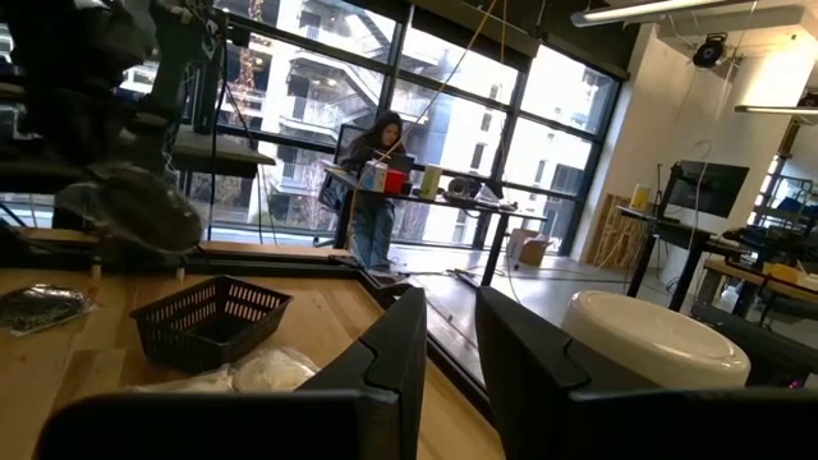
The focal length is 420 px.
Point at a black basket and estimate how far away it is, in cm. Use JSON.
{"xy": [214, 325], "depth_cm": 53.3}
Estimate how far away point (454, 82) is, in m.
3.897
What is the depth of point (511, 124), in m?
4.233
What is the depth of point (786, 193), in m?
4.045
